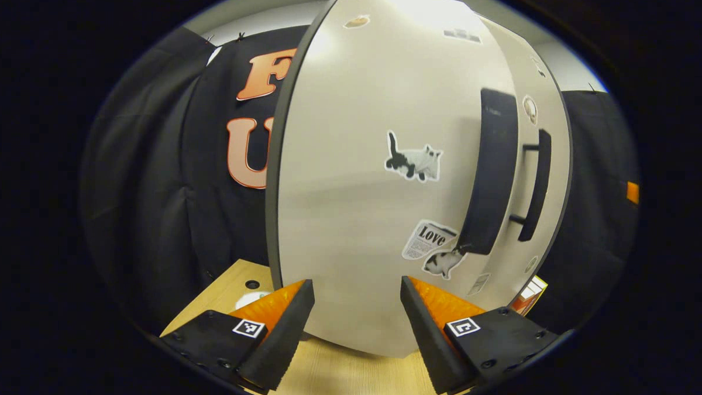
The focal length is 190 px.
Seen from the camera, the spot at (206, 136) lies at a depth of 60.3 cm.
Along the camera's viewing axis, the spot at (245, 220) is 68.3 cm out.
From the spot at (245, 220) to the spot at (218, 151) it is 35.0 cm.
